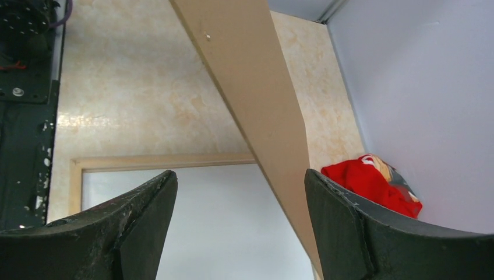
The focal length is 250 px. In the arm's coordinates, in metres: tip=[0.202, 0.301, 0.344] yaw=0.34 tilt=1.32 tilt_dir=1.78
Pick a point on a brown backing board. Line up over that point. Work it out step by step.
Brown backing board: pixel (229, 25)
Spot straight below the gripper: (156, 226)
Gap right in the image ≈ -0.021 m (as if seen from straight overhead; perspective puts the point's pixel right of the landing spot)
Gap up in the image ≈ 0.086 m
Image right, in the arm's axes = (cos(yaw), sin(yaw)) = (cos(0.34), sin(0.34)) = (0.943, 0.333)
Image up, in the arm's axes = (-sin(yaw), cos(yaw)) = (-0.333, 0.943)
Move = gap right × image right + gap up × image up = -0.021 × (0.943, 0.333) + 0.086 × (-0.333, 0.943) = (-0.048, 0.074) m
New position = tip + move = (0.202, 0.301) + (-0.048, 0.074) = (0.154, 0.375) m
Length of the move = √((-0.048)² + 0.074²) = 0.088 m
Lined up to begin with (within 0.02 m)? 0.088 ≥ 0.02, so no
